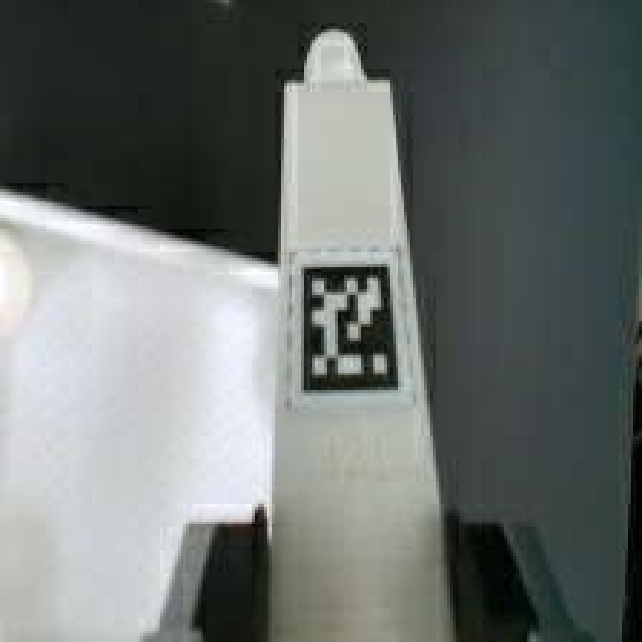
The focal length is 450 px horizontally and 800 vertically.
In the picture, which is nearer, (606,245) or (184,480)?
(184,480)

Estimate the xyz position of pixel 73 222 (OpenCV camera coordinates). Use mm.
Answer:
(-135, -28, 243)

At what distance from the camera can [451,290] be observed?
27.4 centimetres

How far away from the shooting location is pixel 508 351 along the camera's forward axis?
10.92 inches

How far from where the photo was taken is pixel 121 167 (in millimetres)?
250

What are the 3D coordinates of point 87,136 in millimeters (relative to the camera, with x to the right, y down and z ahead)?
(-130, -55, 249)

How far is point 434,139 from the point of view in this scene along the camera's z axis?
27.6cm

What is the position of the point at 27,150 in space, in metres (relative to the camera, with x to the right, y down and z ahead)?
(-0.161, -0.050, 0.244)

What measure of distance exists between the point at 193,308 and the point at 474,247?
167 mm

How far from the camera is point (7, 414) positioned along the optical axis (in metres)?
0.235

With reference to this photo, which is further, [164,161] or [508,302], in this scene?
[508,302]

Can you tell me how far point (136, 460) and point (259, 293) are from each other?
0.082 meters

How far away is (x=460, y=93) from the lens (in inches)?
11.03

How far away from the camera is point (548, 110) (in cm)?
28.8

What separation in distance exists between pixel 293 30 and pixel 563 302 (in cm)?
19.0

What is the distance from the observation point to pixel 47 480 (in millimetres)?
237

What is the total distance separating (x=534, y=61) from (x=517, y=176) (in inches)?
1.73

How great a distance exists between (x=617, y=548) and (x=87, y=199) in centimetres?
33.4

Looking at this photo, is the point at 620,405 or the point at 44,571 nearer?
the point at 44,571

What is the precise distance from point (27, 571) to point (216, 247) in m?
0.135

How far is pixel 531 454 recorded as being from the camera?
27.7 cm
